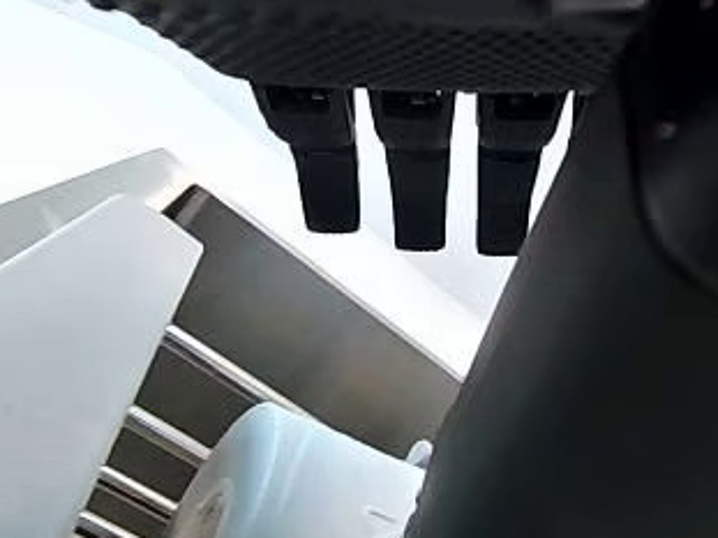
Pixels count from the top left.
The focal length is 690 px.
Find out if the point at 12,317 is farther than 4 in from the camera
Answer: Yes
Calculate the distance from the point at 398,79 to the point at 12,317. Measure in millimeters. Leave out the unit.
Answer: 89
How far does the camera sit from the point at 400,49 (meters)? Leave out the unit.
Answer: 0.073
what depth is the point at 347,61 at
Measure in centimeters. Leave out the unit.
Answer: 7.9
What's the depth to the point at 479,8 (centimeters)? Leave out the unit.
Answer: 5.2
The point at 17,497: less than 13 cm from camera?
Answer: Yes
